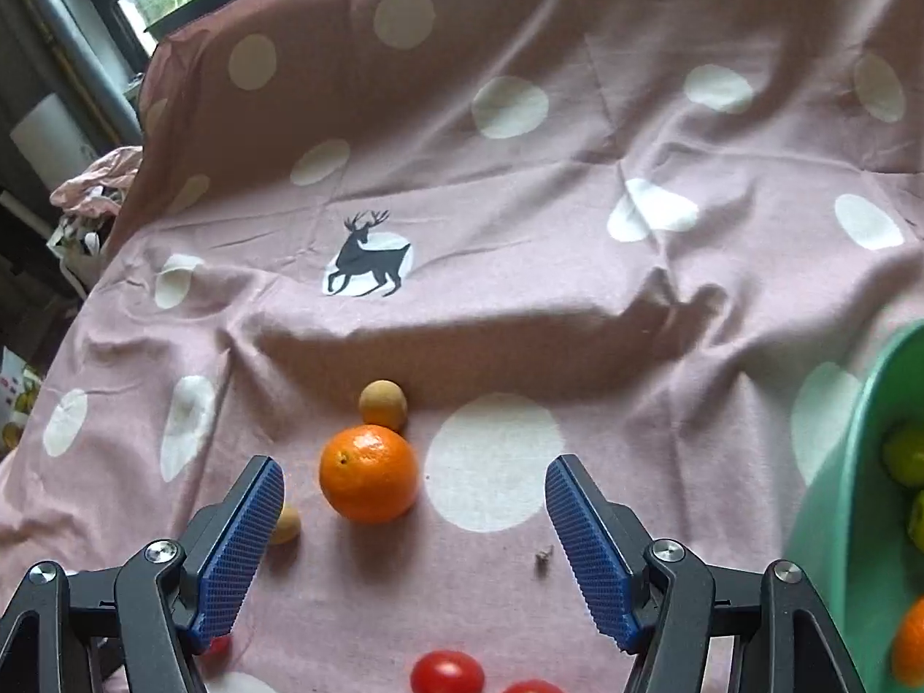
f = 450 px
Between the dusty pink cloth at <567, 252> and the orange at <368, 475>, what's closest to the camera?
1. the orange
2. the dusty pink cloth
Answer: 1
Would you say the orange at <368, 475> is wider than 10 cm?
1. Yes
2. No
Answer: 2
distance from the orange at <368, 475> to the cherry tomatoes at <447, 680>?
1. 15.7 cm
2. 9.1 cm
3. 27.4 cm
Answer: 2
distance from camera to the cherry tomatoes at <447, 680>?
1. 24.1 cm
2. 7.2 cm
3. 13.2 cm
Answer: 3
